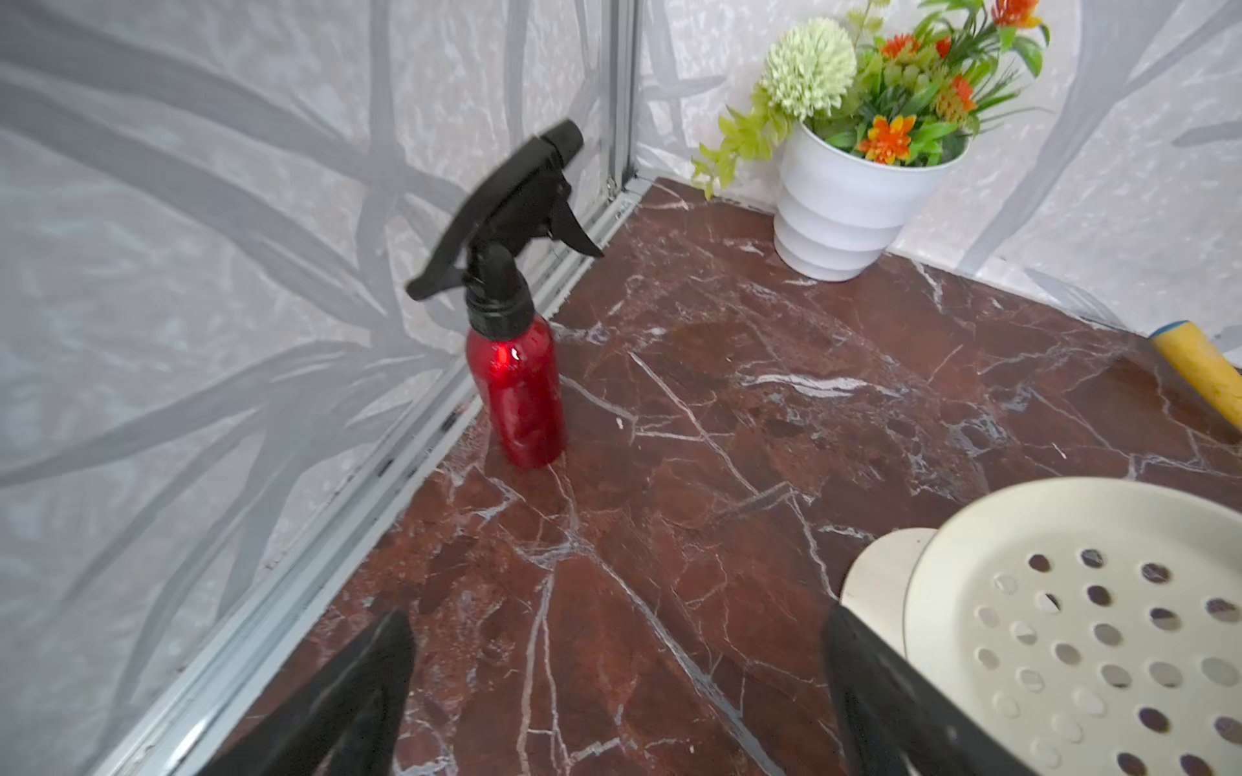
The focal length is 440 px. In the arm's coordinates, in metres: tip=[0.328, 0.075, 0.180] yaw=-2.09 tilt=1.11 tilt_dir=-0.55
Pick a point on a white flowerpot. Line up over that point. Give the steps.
White flowerpot: at (847, 202)
Where the gripper would land: (599, 689)
Offset right in the image: about 0.181 m
Offset up in the image: about 0.284 m
Image right, in the arm's axes = (cos(yaw), sin(yaw)) = (cos(-2.09), sin(-2.09)) = (-0.496, -0.868)
Image up, in the arm's axes = (-sin(yaw), cos(yaw)) = (0.868, -0.496)
Move = offset right * image right + offset up * image up = 0.181 * (-0.496, -0.868) + 0.284 * (0.868, -0.496) = (0.157, -0.298) m
Goal = tip + move = (0.328, 0.075) + (0.157, -0.298) = (0.485, -0.223) m
Length of the move = sqrt(0.157^2 + (-0.298)^2) = 0.337 m
Lined up already (within 0.02 m)? 0.337 >= 0.02, so no
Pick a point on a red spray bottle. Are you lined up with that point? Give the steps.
Red spray bottle: at (517, 397)
Where the gripper would land: (599, 689)
Offset right in the image: about -0.048 m
Offset up in the image: about 0.120 m
Image right, in the arm's axes = (cos(yaw), sin(yaw)) = (cos(-2.09), sin(-2.09)) = (-0.496, -0.868)
Image up, in the arm's axes = (-sin(yaw), cos(yaw)) = (0.868, -0.496)
Move = offset right * image right + offset up * image up = -0.048 * (-0.496, -0.868) + 0.120 * (0.868, -0.496) = (0.128, -0.018) m
Goal = tip + move = (0.328, 0.075) + (0.128, -0.018) = (0.456, 0.057) m
Length of the move = sqrt(0.128^2 + (-0.018)^2) = 0.129 m
Lined up (within 0.02 m)? 0.129 >= 0.02, so no
